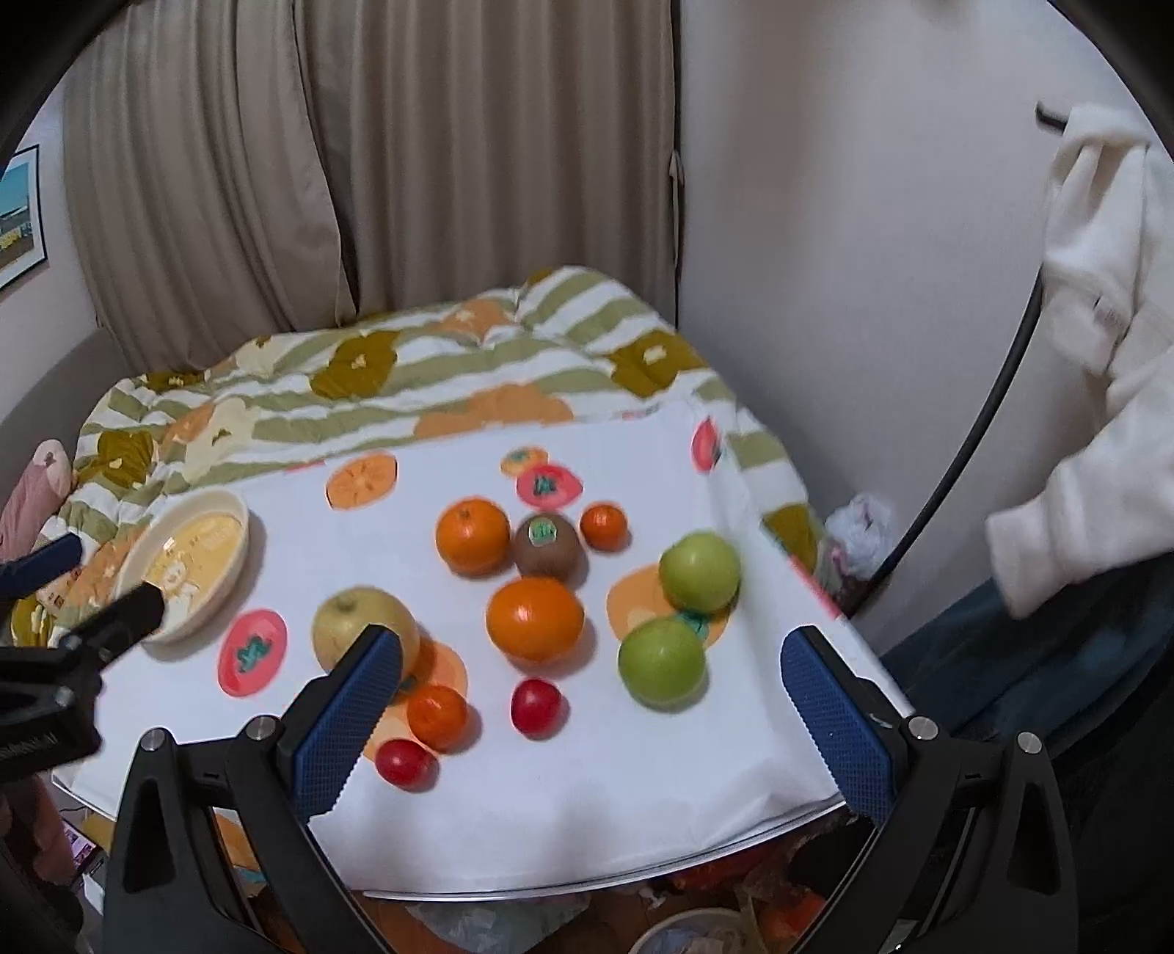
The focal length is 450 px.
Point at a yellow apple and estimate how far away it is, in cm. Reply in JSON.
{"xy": [340, 621], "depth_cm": 24.3}
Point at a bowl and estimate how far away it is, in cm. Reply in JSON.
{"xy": [210, 544], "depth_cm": 35.0}
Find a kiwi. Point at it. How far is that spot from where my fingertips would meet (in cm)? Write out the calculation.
Where the fingertips would meet: at (592, 626), depth ~ 12.9 cm
Kiwi: at (544, 548), depth ~ 31.2 cm
Ahead = object depth - fingertip depth = 31.2 - 12.9 = 18.3 cm
Right of the fingertips ~ -3.2 cm
Down from the fingertips ~ -0.4 cm
Total distance = sqrt(ahead**2 + right**2 + down**2) = sqrt(18.3**2 + (-3.2)**2 + (-0.4)**2) = 18.6 cm
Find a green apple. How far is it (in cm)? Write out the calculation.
Location: (698, 568)
Edges: (668, 599), (734, 549)
Size in pixels = sqrt((734 - 668)**2 + (599 - 549)**2) = 83 px
Actual size ~ 5.6 cm
Depth = focal length * actual size / size in pixels = 450 * 5.6 / 83 = 30.4 cm
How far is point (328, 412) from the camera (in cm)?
87.1
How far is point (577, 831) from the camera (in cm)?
20.4
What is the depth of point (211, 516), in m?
0.375
